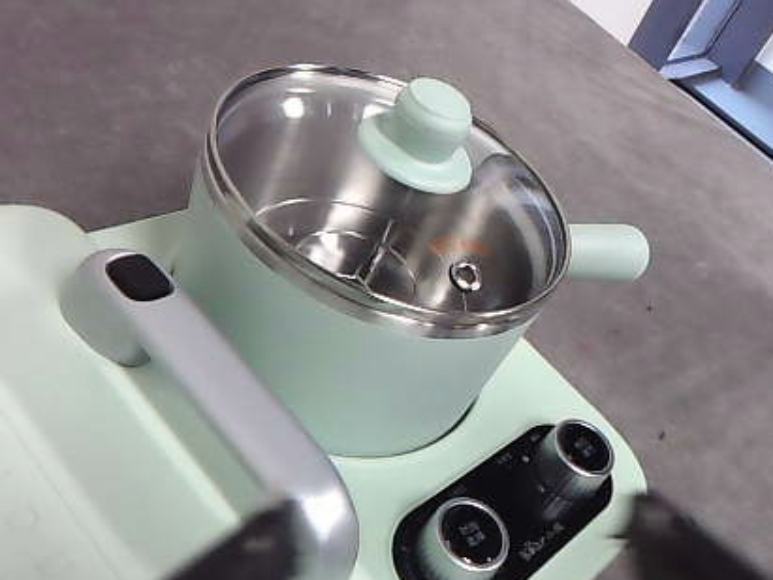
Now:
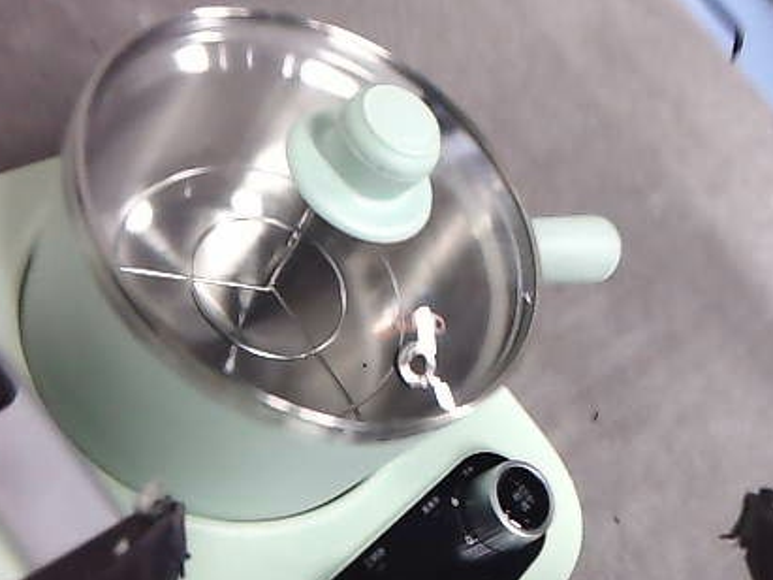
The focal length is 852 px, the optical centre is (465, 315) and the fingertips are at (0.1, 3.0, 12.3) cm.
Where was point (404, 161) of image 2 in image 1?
[443, 122]
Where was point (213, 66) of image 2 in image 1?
[306, 114]
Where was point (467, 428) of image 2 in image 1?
[530, 399]
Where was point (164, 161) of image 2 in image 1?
[276, 191]
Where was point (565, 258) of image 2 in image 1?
[596, 256]
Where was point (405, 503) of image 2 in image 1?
[481, 456]
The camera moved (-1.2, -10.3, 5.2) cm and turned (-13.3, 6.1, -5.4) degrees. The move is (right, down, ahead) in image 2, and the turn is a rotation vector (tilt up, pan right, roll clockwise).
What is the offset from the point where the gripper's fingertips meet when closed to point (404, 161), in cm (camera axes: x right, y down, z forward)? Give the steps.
In image 1: (443, 122)
Lens distortion: small
Corrected for the turn = (443, 122) rotated by (13.3, -6.1, 5.4) degrees = (376, -110)
Shift in y = -110 - 161 = -271 px
Pixels from centre = -110 - 315 = -425 px
Depth = (focal length * move down - pixels from centre * move ahead) / shift = (852 * (-10.3) - (-425) * 5.2) / (-271) = (-8775.6 - (-2210)) / (-271) = -6565.6 / (-271) = 24.2 cm
Right of the camera = (x - centre x) * depth / focal length = (404 - 465) * 24.2 / 852 = -1.7 cm
Down from the camera = (y - centre y) * depth / focal length = (161 - 315) * 24.2 / 852 = -4.4 cm
Offset = (right, down, depth) - fingertips = (-1.7, -4.4, 24.2) - (0.1, 3.0, 12.3) = (-1.8, -7.4, 11.9) cm
Between the fingers? no
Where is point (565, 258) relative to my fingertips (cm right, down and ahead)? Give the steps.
In image 1: (596, 256)
Lens distortion: small
Corrected for the turn = (596, 256) rotated by (13.3, -6.1, 5.4) degrees = (522, 61)
Shift in y = 61 - 258 = -197 px
Pixels from centre = 61 - 315 = -254 px
Depth = (focal length * move down - pixels from centre * move ahead) / shift = (852 * (-10.3) - (-254) * 5.2) / (-197) = (-8775.6 - (-1320.8)) / (-197) = -7454.8 / (-197) = 37.8 cm
Right of the camera = (x - centre x) * depth / focal length = (565 - 465) * 37.8 / 852 = 4.4 cm
Down from the camera = (y - centre y) * depth / focal length = (258 - 315) * 37.8 / 852 = -2.5 cm
Offset = (right, down, depth) - fingertips = (4.4, -2.5, 37.8) - (0.1, 3.0, 12.3) = (4.3, -5.5, 25.5) cm
Between the fingers? no
